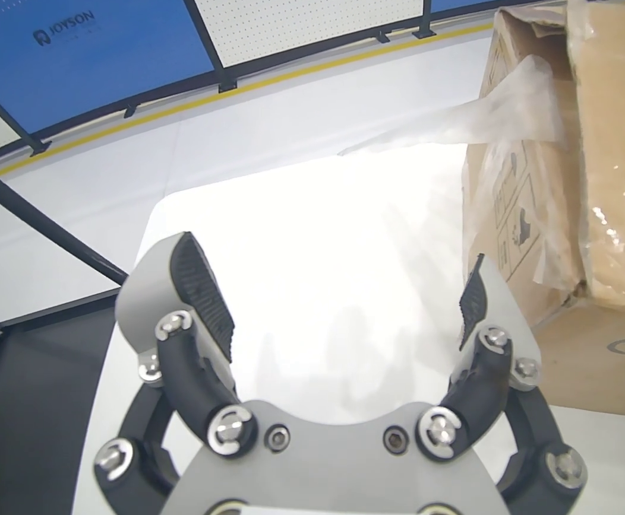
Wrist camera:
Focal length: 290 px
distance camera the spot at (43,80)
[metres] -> 1.677
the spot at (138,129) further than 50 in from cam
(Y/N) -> Y.
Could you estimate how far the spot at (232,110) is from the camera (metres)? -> 1.802
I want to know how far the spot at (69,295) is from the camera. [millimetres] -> 1188
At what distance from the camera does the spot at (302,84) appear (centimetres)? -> 180.9
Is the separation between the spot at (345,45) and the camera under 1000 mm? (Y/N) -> N.
